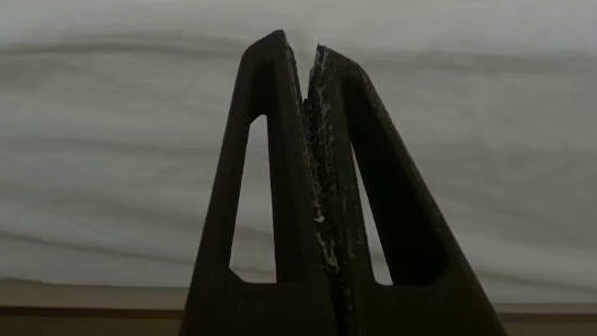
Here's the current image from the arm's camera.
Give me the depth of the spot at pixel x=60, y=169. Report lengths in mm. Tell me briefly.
Seen from the camera, the spot at pixel x=60, y=169 lies at a depth of 373 millimetres.
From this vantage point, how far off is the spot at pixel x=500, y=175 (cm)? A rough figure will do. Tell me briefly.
The spot at pixel x=500, y=175 has a depth from the camera of 37 centimetres.
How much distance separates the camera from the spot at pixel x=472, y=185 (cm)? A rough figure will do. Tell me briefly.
Looking through the camera, the spot at pixel x=472, y=185 is about 38 centimetres away.
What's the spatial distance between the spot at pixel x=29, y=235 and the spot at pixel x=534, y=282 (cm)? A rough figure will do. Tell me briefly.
Straight-line distance, the spot at pixel x=29, y=235 to the spot at pixel x=534, y=282: 31 centimetres.
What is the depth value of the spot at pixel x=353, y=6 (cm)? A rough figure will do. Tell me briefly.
The depth of the spot at pixel x=353, y=6 is 32 centimetres.
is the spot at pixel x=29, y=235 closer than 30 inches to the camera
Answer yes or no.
yes
